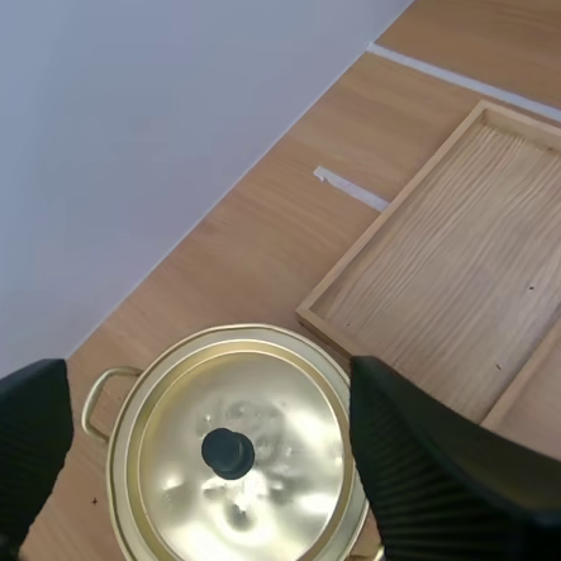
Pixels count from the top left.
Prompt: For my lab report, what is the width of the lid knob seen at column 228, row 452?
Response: Looks like 3.0 cm.

